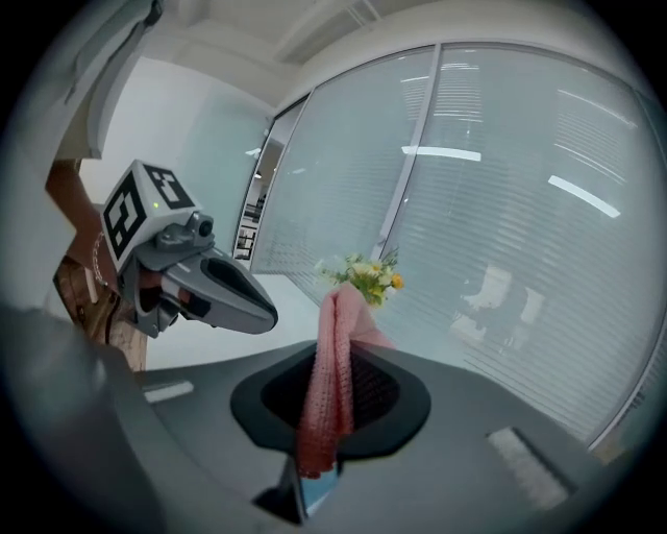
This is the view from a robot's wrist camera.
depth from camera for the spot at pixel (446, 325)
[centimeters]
Approx. 38.3 centimetres.
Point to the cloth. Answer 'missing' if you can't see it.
(331, 386)
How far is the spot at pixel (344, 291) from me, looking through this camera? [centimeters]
Approx. 12.4 centimetres.
